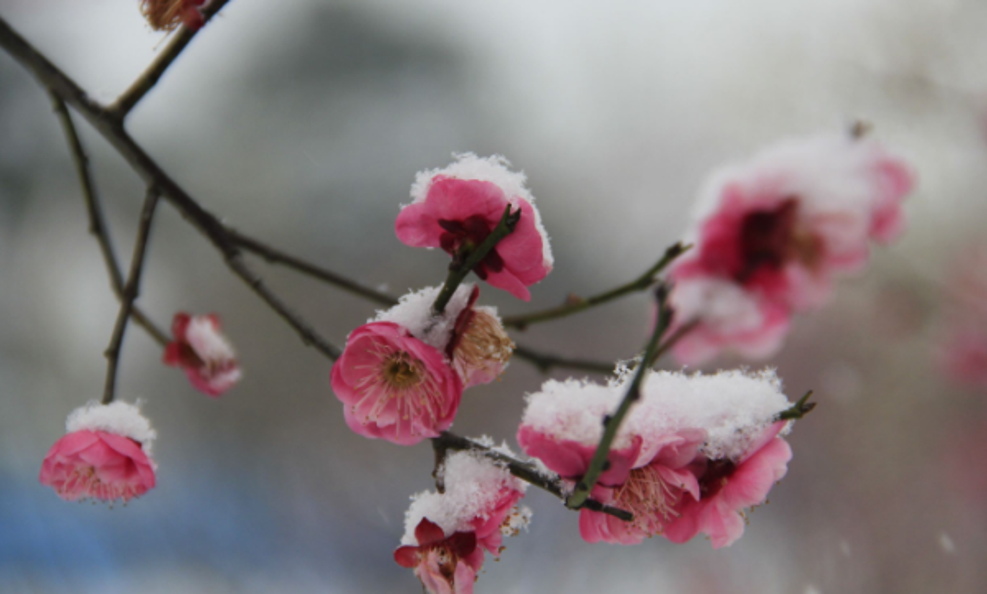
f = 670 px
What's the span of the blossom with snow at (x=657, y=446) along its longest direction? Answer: ~0.042 meters
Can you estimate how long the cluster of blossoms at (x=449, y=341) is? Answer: ~0.050 meters
